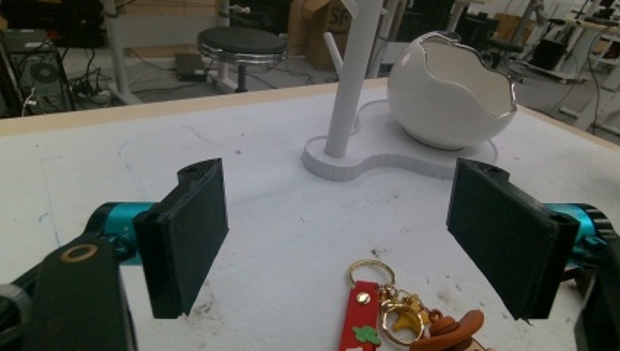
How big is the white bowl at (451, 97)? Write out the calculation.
Real size ≈ 12.0 cm
Edge pixels: (399, 59), (494, 134)
Apparent size = √((494 - 399)² + (134 - 59)²) = 121 px
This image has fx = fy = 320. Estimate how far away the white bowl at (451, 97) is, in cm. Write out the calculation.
Distance = focal length · real size / apparent size = 320 · 12.0 / 121 = 31.7 cm
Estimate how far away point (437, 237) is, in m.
0.248
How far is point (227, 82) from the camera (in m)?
1.909
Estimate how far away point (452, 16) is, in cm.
242.6
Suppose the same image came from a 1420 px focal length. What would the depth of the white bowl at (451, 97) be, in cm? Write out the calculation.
Distance = focal length · real size / apparent size = 1420 · 12.0 / 121 = 140.8 cm
